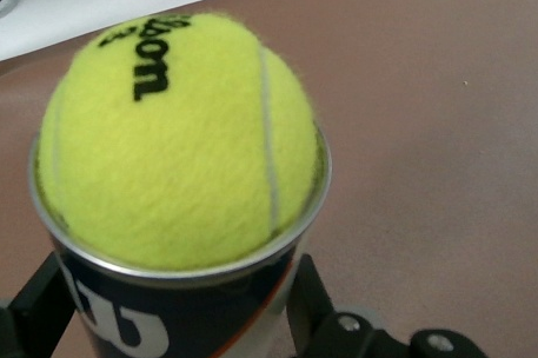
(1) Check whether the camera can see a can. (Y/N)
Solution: Y
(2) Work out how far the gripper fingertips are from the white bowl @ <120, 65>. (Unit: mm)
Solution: White bowl not found
